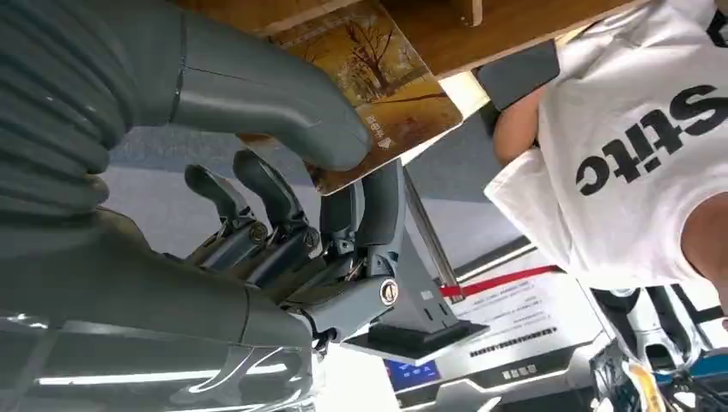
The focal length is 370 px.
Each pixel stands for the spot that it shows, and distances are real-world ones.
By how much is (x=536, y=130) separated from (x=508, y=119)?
8.2cm

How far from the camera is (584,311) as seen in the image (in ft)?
20.76

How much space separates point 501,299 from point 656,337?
236.99 inches

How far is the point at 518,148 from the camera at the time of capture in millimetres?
753

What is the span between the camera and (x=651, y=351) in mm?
1367

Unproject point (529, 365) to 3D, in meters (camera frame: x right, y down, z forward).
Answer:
(2.970, 2.818, 6.647)

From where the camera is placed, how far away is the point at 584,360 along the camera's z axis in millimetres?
6224

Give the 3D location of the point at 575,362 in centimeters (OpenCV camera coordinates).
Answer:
(360.8, 262.8, 628.7)

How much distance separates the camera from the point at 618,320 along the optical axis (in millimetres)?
1493

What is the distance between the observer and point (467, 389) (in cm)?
713.2

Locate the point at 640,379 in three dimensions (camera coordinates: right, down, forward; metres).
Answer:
(1.173, 0.728, 1.564)

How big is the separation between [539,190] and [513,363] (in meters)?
7.12

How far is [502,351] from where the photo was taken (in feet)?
22.67

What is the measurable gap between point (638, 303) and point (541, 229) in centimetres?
100.6

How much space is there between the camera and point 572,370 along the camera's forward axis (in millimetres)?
6302

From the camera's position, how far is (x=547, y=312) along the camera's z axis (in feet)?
21.67
